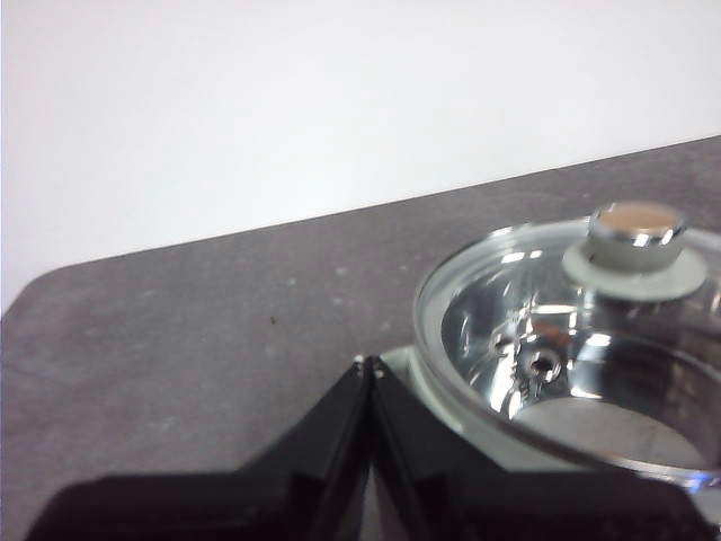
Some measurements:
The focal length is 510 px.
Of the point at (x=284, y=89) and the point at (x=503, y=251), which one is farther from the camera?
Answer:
point at (x=284, y=89)
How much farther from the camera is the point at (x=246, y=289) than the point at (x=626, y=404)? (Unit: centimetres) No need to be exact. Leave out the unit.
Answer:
26
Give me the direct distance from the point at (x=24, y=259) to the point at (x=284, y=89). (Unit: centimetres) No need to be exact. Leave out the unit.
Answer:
46
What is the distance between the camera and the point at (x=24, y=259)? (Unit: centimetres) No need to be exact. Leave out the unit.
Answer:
76
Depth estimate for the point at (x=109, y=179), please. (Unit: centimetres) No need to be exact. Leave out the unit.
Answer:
74
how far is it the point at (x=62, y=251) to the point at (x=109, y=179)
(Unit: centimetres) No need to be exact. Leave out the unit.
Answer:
14
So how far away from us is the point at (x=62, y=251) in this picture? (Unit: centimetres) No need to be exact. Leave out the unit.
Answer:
76
